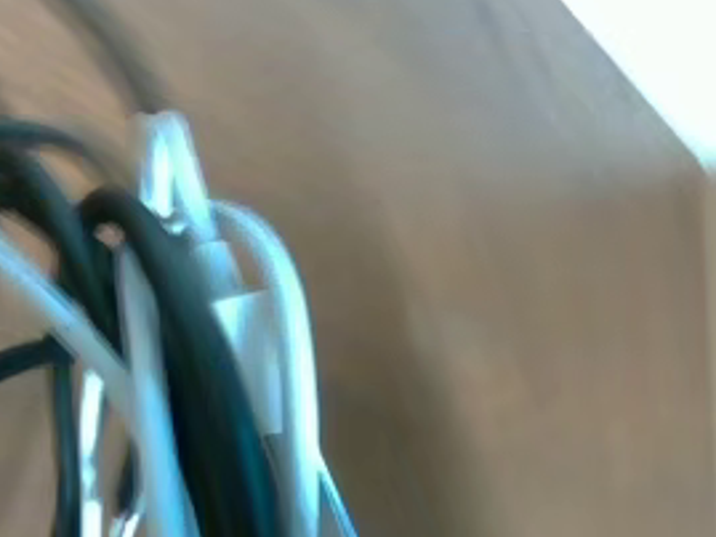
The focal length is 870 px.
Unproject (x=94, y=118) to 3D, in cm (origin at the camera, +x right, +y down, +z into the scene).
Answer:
(-9.7, -5.5, 31.0)

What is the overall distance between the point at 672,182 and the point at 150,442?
2.888 feet

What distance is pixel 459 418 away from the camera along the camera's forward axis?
49.3 cm

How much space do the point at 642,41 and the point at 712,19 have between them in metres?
0.056

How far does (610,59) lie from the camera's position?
0.799 meters

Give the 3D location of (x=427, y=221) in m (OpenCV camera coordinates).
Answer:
(0.036, -0.025, 0.498)

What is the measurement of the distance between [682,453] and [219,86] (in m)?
0.603

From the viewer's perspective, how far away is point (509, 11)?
2.086 feet

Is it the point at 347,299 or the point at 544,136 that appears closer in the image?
the point at 347,299

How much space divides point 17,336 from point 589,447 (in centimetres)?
47.3

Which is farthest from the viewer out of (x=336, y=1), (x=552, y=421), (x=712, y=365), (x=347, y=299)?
(x=712, y=365)

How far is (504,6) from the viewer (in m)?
0.629

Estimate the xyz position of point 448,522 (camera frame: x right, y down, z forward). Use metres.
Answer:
(0.047, 0.137, 0.469)

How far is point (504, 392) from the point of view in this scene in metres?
0.543

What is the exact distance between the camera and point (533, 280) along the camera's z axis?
0.600 meters

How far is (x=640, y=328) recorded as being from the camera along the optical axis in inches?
29.84

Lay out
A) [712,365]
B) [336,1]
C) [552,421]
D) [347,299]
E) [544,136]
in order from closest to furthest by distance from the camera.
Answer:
1. [347,299]
2. [336,1]
3. [552,421]
4. [544,136]
5. [712,365]

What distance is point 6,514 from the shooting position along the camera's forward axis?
25.3 centimetres

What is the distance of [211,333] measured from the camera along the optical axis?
8.3 cm

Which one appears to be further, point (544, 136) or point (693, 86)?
point (693, 86)

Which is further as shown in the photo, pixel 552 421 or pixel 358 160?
pixel 552 421

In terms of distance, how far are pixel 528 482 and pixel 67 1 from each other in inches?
15.60

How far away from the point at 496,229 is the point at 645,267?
0.910 ft
